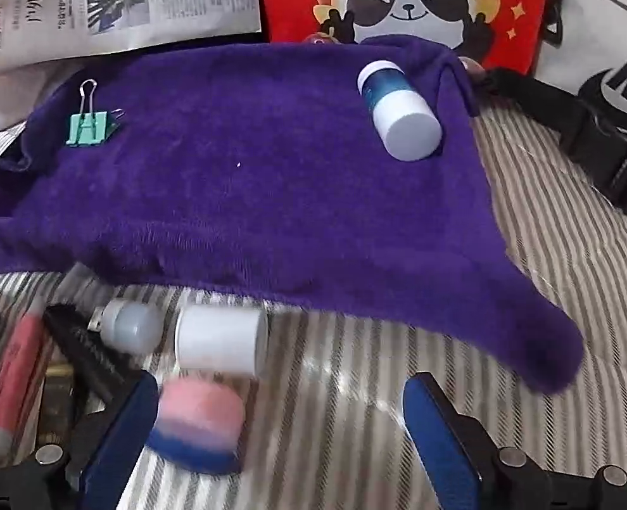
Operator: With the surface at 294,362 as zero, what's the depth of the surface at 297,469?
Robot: -2.7 centimetres.
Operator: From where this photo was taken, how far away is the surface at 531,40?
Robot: 24.8 centimetres.
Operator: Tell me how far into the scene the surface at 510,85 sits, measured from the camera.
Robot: 26.2 centimetres.
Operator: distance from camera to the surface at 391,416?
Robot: 14.0 centimetres.
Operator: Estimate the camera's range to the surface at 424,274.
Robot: 14.1 centimetres.
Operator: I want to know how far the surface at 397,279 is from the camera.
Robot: 14.4 centimetres.
